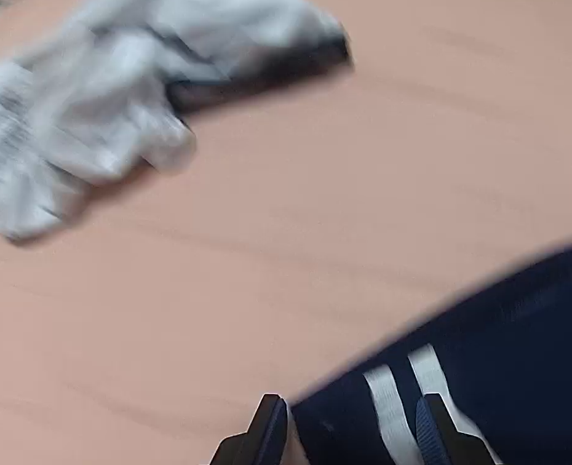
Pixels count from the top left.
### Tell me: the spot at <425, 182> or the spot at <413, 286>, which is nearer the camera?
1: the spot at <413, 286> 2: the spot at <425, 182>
1: the spot at <413, 286>

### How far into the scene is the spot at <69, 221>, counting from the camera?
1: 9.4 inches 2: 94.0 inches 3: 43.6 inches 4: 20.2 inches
1: 9.4 inches

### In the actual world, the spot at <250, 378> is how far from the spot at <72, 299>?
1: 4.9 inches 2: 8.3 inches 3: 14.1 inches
1: 4.9 inches

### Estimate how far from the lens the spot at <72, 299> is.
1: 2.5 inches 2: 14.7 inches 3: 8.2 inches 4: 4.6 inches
3: 8.2 inches

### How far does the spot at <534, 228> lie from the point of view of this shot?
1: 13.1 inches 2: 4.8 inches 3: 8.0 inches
3: 8.0 inches

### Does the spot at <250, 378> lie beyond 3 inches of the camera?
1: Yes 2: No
1: Yes

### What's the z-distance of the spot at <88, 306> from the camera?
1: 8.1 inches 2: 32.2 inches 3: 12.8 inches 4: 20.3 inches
1: 8.1 inches

